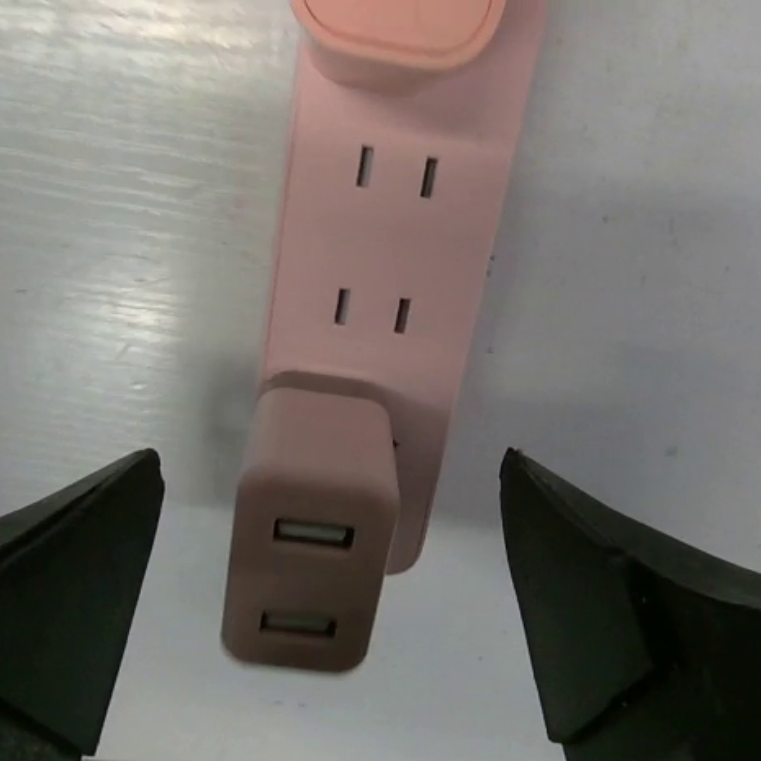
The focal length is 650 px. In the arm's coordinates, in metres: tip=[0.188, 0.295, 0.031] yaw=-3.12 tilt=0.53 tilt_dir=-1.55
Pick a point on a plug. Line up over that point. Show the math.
Plug: at (316, 498)
Where the gripper would land: (327, 469)
Gap right in the picture ≈ 0.000 m
Gap up in the picture ≈ 0.019 m (as if seen from straight overhead; perspective puts the point's pixel below the landing spot)
Picture right, in the arm's axes = (cos(yaw), sin(yaw)) = (cos(-3.12), sin(-3.12)) = (-1.000, -0.022)
Picture up, in the arm's axes = (-sin(yaw), cos(yaw)) = (0.022, -1.000)
Move = gap right × picture right + gap up × picture up = 0.000 × (-1.000, -0.022) + 0.019 × (0.022, -1.000) = (0.000, -0.019) m
Goal = tip + move = (0.188, 0.295) + (0.000, -0.019) = (0.188, 0.276) m
Distance to move = √(0.000² + (-0.019)²) = 0.019 m
Lined up to begin with (within 0.02 m)? 0.019 < 0.02, so yes
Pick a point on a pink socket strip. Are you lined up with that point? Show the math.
Pink socket strip: at (396, 179)
Where the gripper would land: (327, 469)
Gap right in the picture ≈ 0.013 m
Gap up in the picture ≈ 0.064 m
Picture right, in the arm's axes = (cos(yaw), sin(yaw)) = (cos(-3.12), sin(-3.12)) = (-1.000, -0.022)
Picture up, in the arm's axes = (-sin(yaw), cos(yaw)) = (0.022, -1.000)
Move = gap right × picture right + gap up × picture up = 0.013 × (-1.000, -0.022) + 0.064 × (0.022, -1.000) = (-0.012, -0.064) m
Goal = tip + move = (0.188, 0.295) + (-0.012, -0.064) = (0.176, 0.231) m
Distance to move = √((-0.012)² + (-0.064)²) = 0.065 m
Lined up (within 0.02 m)? 0.065 ≥ 0.02, so no
